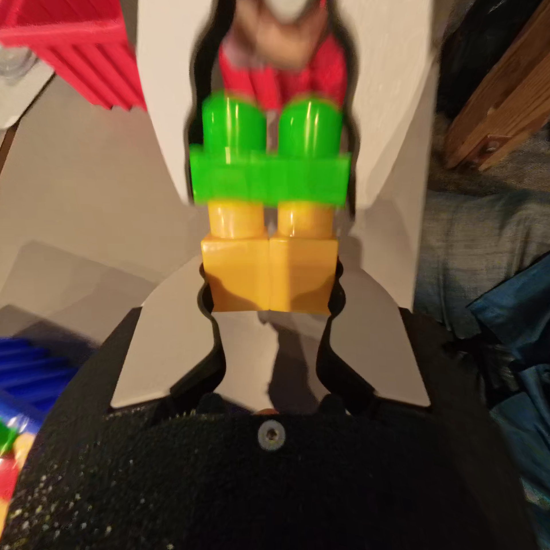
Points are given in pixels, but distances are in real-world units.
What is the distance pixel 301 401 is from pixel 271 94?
0.333 meters

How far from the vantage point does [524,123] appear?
29.08 inches

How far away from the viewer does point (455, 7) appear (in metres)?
1.111

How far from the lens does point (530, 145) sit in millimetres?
972

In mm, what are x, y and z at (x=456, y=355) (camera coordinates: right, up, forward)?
(315, -139, 400)

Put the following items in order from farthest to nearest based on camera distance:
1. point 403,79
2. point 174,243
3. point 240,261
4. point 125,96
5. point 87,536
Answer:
1. point 125,96
2. point 174,243
3. point 240,261
4. point 403,79
5. point 87,536

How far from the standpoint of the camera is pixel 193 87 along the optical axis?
0.286 ft

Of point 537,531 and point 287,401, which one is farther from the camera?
point 537,531

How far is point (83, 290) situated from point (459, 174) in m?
1.335

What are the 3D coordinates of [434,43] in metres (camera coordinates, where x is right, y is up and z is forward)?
(0.050, 0.072, 0.072)

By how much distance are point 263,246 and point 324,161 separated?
43mm

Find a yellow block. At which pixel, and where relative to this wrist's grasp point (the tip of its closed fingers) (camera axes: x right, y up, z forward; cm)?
(265,276), offset (-0.4, -1.0, -3.1)

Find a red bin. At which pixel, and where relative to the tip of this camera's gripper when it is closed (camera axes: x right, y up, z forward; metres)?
(74, 44), offset (-0.212, 0.235, 0.102)

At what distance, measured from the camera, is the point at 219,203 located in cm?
10.4

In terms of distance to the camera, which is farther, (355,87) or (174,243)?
(174,243)

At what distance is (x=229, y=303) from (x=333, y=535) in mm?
92

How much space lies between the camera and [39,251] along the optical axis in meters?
0.312

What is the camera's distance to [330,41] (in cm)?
20.5

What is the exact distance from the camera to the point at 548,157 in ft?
3.131

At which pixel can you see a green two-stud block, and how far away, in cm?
[269,175], 9.2 cm
